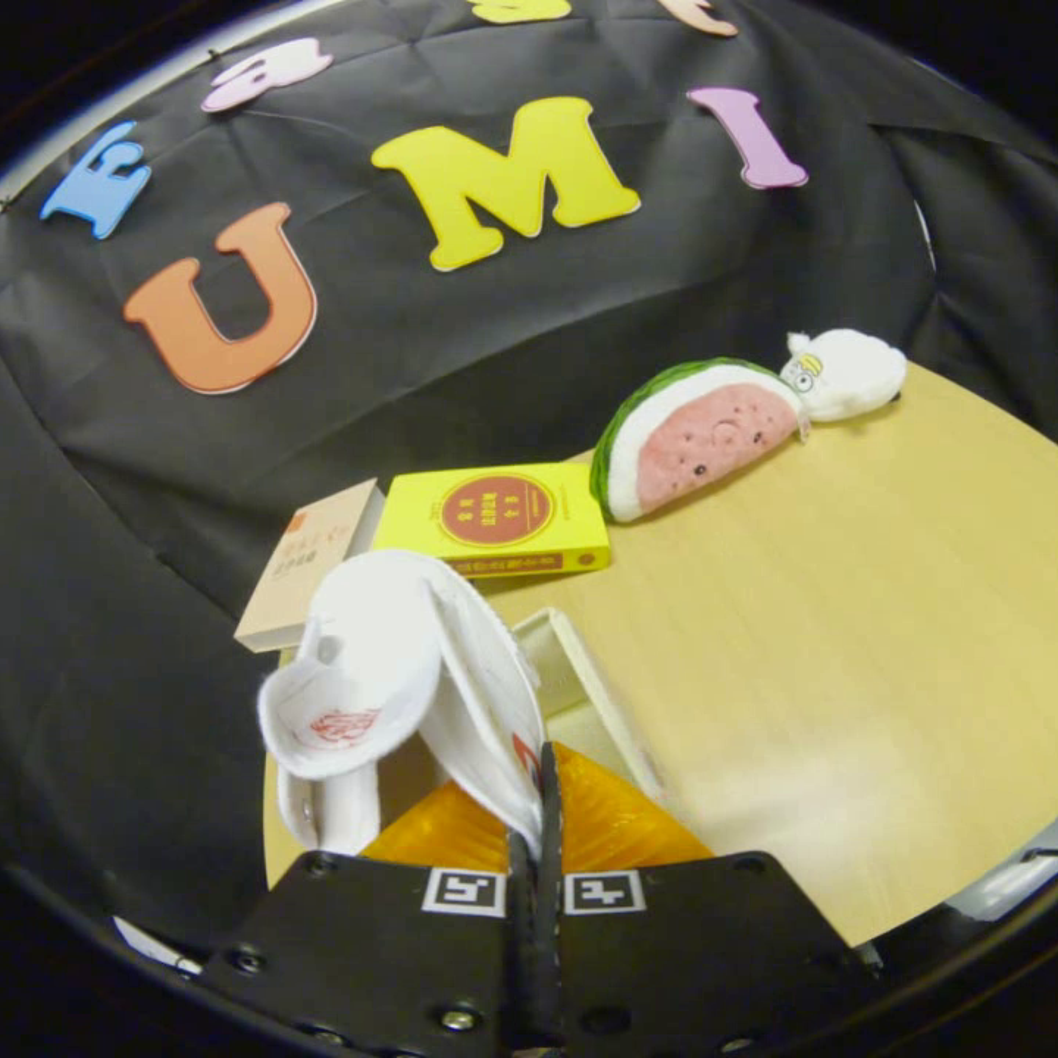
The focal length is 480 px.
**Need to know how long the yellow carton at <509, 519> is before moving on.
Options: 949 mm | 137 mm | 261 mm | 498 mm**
261 mm

